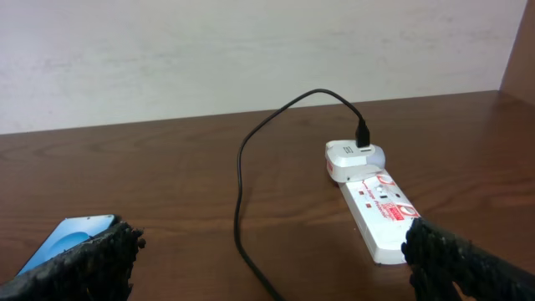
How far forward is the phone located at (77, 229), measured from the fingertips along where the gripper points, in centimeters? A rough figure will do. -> 19 cm
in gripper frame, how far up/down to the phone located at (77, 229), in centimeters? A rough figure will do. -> down by 16 cm
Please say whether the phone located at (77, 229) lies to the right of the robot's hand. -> no
